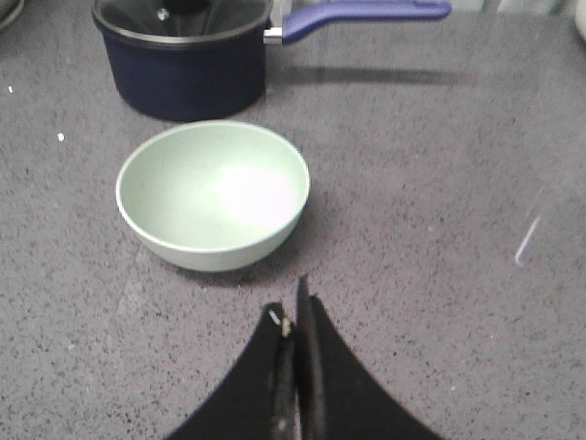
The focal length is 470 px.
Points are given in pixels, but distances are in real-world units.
Question: Pixel (430,313) from pixel (376,401), distance?
Answer: Just about 26.2 cm.

Question: Which is the more distant of pixel (376,401) and pixel (52,301)?
Answer: Pixel (52,301), by depth.

Question: Let me know the depth of pixel (254,217).
Answer: Looks like 37.7 cm.

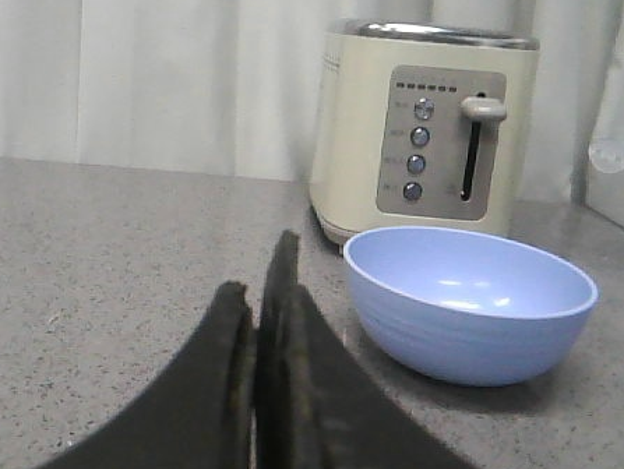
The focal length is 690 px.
Question: Pixel (50,399) from pixel (425,197), distance?
Answer: Just about 30.0 cm.

Question: Which is the more distant of pixel (2,394) and pixel (186,184)?
Answer: Pixel (186,184), by depth.

Question: Let me know the depth of pixel (425,197).
Answer: Looks like 51.4 cm.

